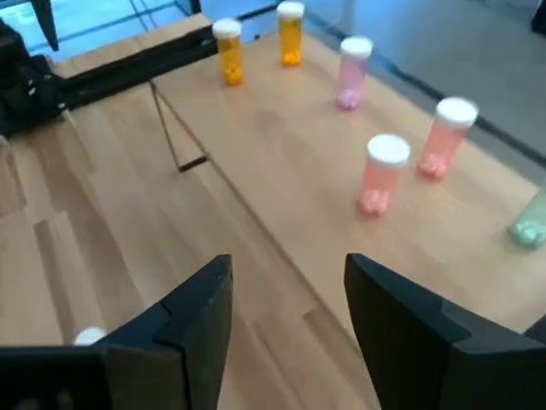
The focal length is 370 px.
Is the width of the round white cap at x=387, y=147 larger than 0.05m?
no

With the wrist camera held in place, toward which side should the round white cap at x=387, y=147 be moved to centre it horizontally in the image?
left

